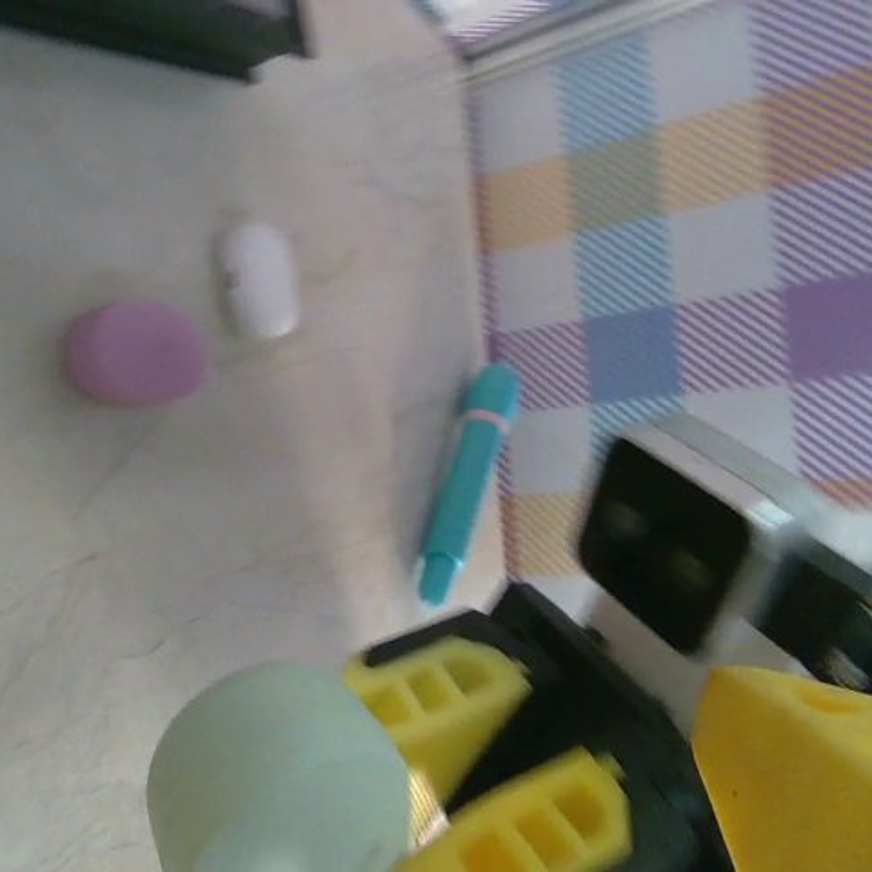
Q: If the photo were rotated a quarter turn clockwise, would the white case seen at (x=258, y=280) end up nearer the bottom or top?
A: top
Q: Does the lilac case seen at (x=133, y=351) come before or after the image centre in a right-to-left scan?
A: after
